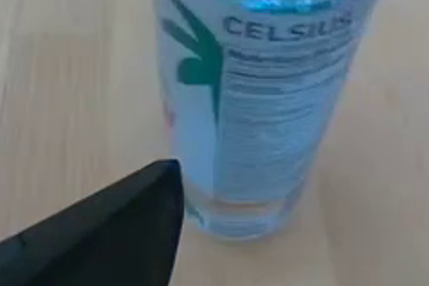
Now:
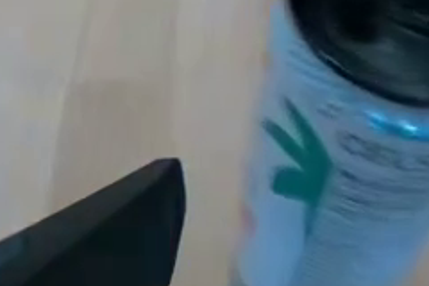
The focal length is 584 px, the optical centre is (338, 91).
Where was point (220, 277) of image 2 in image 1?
hidden
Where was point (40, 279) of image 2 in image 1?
on the gripper
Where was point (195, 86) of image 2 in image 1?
[131, 35]
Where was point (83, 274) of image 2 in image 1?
on the gripper
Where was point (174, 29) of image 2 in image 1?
out of view
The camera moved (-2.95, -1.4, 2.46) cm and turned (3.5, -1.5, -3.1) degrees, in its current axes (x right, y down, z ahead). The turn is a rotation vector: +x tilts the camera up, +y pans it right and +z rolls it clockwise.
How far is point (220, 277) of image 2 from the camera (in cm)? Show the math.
Same point in image 1: hidden, so can't triangulate
Depth by eye ≈ 23.1 cm
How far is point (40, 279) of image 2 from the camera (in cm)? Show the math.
Same point in image 1: it moves with the camera, so can't triangulate
Depth by eye ≈ 6.5 cm
